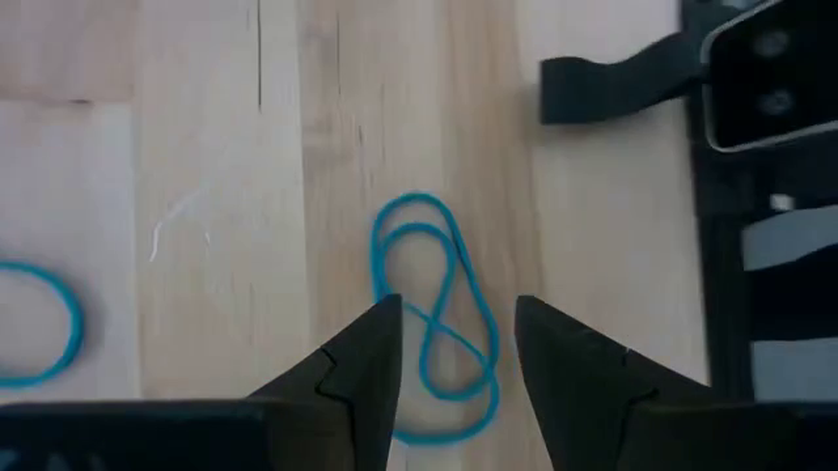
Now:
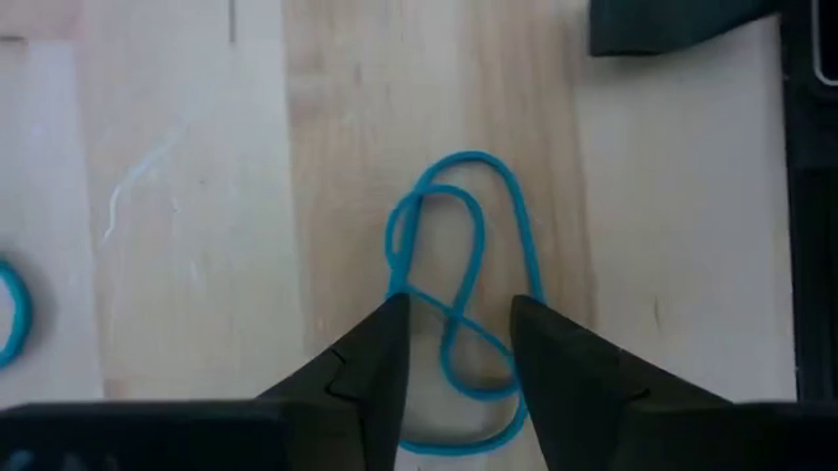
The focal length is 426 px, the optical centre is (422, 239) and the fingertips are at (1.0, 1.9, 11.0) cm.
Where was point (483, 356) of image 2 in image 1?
[458, 359]
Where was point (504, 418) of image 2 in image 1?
[476, 413]
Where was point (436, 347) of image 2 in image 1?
[417, 351]
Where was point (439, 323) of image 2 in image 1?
[419, 330]
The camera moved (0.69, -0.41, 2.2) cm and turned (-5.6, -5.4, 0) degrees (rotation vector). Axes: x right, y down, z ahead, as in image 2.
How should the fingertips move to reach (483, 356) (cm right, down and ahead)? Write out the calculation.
Match in image 1: (458, 359)
Lens distortion: small
Corrected for the turn = (458, 359) rotated by (5.6, 5.4, 0) degrees = (498, 316)
Disparity in y = 316 - 356 = -40 px
Pixels from centre = 316 - 239 = 77 px
Depth = (focal length * move down - pixels from centre * move ahead) / disparity = (426 * (-0.41) - 77 * 2.2) / (-40) = (-174.66 - 169.4) / (-40) = -344.06 / (-40) = 8.6 cm
Right of the camera = (x - centre x) * depth / focal length = (483 - 422) * 8.6 / 426 = 1.2 cm
Down from the camera = (y - centre y) * depth / focal length = (356 - 239) * 8.6 / 426 = 2.4 cm
From the fingertips = (right, down, depth) - fingertips = (1.2, 2.4, 8.6) - (1.0, 1.9, 11.0) = (0.2, 0.5, -2.4) cm
Between the fingers? yes
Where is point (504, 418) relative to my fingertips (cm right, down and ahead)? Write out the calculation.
Match in image 1: (476, 413)
Lens distortion: small
Corrected for the turn = (476, 413) rotated by (5.6, 5.4, 0) degrees = (515, 368)
Disparity in y = 368 - 418 = -50 px
Pixels from centre = 368 - 239 = 129 px
Depth = (focal length * move down - pixels from centre * move ahead) / disparity = (426 * (-0.41) - 129 * 2.2) / (-50) = (-174.66 - 283.8) / (-50) = -458.46 / (-50) = 9.2 cm
Right of the camera = (x - centre x) * depth / focal length = (504 - 422) * 9.2 / 426 = 1.8 cm
Down from the camera = (y - centre y) * depth / focal length = (418 - 239) * 9.2 / 426 = 3.9 cm
From the fingertips = (right, down, depth) - fingertips = (1.8, 3.9, 9.2) - (1.0, 1.9, 11.0) = (0.8, 2.0, -1.8) cm
Between the fingers? maybe
